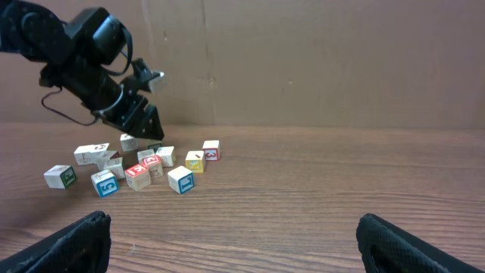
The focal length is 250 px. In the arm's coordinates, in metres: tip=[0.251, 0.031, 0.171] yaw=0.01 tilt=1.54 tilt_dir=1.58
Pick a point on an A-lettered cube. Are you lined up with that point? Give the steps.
A-lettered cube: at (104, 183)
Where the gripper would land if lowered straight down: below the image
Error right in the image ≈ -0.231 m
Error up in the image ≈ 0.255 m
Image right, in the arm's axes = (cos(yaw), sin(yaw)) = (cos(0.01), sin(0.01)) = (1.000, 0.010)
Image up, in the arm's axes = (-sin(yaw), cos(yaw)) = (-0.010, 1.000)
Move = error right · image right + error up · image up = -0.231 · (1.000, 0.010) + 0.255 · (-0.010, 1.000) = (-0.234, 0.253) m
Target = tip + move = (0.251, 0.031) + (-0.234, 0.253) = (0.017, 0.284) m
Length of the move = √((-0.234)² + 0.253²) = 0.345 m
Lined up (within 0.02 m)? 0.345 ≥ 0.02, so no
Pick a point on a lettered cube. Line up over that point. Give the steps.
Lettered cube: at (137, 174)
Where the gripper would land if lowered straight down: below the image
Error right in the image ≈ -0.178 m
Error up in the image ≈ 0.265 m
Image right, in the arm's axes = (cos(yaw), sin(yaw)) = (cos(0.01), sin(0.01)) = (1.000, 0.010)
Image up, in the arm's axes = (-sin(yaw), cos(yaw)) = (-0.010, 1.000)
Move = error right · image right + error up · image up = -0.178 · (1.000, 0.010) + 0.265 · (-0.010, 1.000) = (-0.181, 0.263) m
Target = tip + move = (0.251, 0.031) + (-0.181, 0.263) = (0.070, 0.294) m
Length of the move = √((-0.181)² + 0.263²) = 0.319 m
Lined up before moving (within 0.02 m)? 0.319 ≥ 0.02, so no
